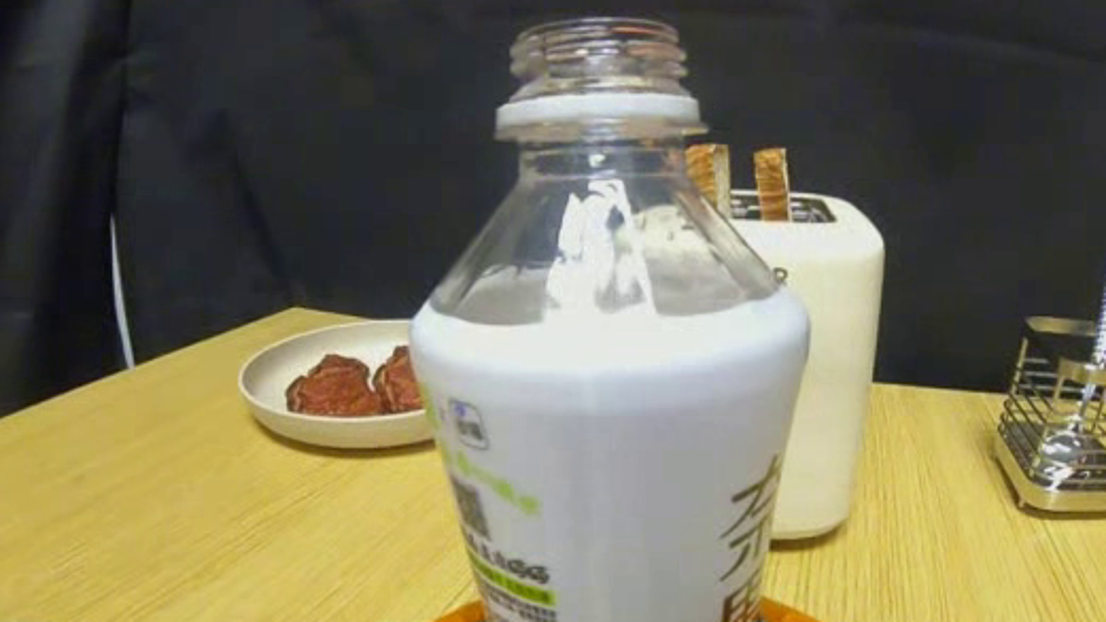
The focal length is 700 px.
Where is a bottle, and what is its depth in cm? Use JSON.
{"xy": [606, 325], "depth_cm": 8.0}
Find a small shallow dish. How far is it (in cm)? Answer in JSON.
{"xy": [285, 357], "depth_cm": 49.0}
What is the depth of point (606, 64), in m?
0.091
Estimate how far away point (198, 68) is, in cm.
69.3
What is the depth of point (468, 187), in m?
0.608
